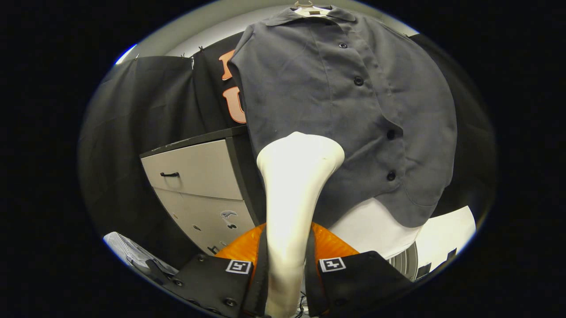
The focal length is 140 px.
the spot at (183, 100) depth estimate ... 81.9cm
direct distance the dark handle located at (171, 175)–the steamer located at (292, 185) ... 42.1cm
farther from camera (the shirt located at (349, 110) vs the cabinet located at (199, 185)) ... the cabinet
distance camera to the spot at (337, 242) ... 9.5cm
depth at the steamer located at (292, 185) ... 12.2cm
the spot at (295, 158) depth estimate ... 13.6cm
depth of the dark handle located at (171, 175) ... 34.1cm
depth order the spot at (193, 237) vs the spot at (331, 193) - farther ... the spot at (193, 237)
